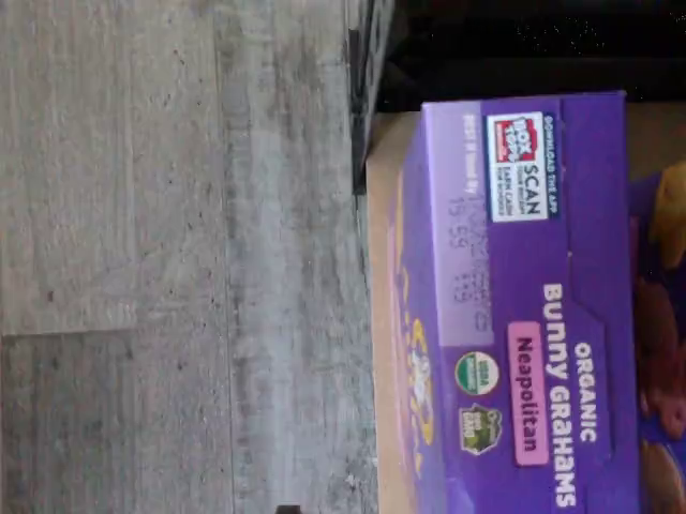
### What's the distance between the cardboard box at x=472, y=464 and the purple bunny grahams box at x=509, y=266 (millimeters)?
roughly 45 millimeters

